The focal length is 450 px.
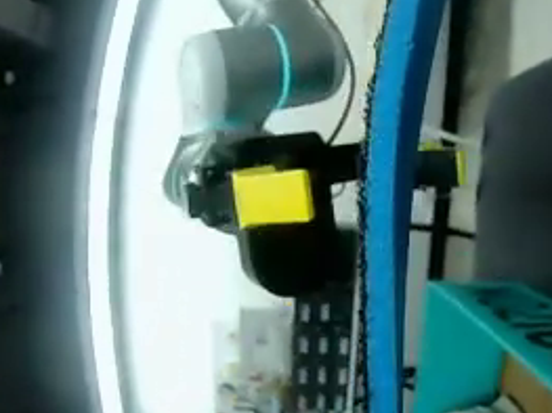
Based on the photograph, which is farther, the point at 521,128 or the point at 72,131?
the point at 72,131

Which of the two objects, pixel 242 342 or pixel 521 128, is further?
pixel 242 342

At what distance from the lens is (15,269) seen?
297.3 centimetres

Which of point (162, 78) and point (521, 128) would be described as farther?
point (162, 78)

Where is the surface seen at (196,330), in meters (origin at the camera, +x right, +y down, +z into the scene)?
(-0.630, 0.903, 3.244)

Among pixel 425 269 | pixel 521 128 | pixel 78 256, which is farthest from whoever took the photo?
pixel 425 269

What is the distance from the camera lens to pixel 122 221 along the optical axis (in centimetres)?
326.7

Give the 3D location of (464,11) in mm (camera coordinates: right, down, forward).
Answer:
(1375, -1614, 3065)

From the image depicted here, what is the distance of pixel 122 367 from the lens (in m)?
3.350

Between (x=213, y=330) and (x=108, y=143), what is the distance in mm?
1556

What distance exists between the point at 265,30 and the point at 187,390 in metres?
3.374

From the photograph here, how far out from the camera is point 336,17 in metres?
3.089

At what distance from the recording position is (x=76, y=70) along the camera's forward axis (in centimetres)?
296.2

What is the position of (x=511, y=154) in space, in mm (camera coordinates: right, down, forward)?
(401, -103, 692)

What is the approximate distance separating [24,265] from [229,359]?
70.09 inches

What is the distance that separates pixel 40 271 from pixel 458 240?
3059mm

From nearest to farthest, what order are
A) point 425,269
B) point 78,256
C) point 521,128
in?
point 521,128
point 78,256
point 425,269

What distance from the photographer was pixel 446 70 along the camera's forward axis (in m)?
3.102

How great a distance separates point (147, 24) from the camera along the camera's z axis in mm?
3208

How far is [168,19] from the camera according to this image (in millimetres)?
3190

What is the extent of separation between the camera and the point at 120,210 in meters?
3.263

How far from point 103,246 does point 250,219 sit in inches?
119.22

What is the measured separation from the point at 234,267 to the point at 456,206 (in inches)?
64.88
